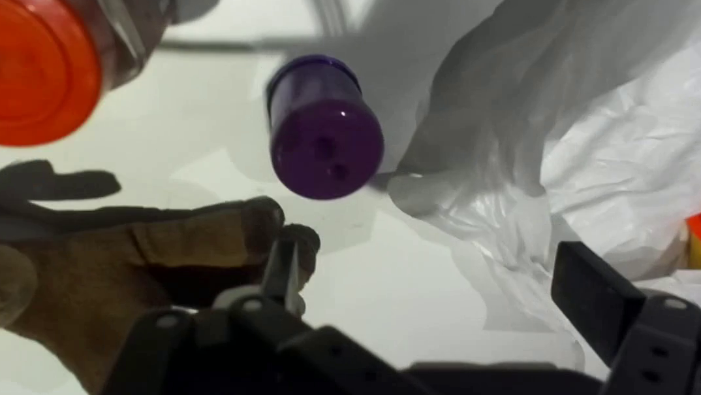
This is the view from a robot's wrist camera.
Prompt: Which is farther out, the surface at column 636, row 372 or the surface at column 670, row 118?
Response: surface at column 670, row 118

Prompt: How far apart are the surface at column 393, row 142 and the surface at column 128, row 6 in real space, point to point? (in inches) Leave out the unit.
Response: 6.0

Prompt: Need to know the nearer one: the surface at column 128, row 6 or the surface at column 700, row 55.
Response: surface at column 128, row 6

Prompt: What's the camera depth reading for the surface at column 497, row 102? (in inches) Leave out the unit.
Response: 9.4

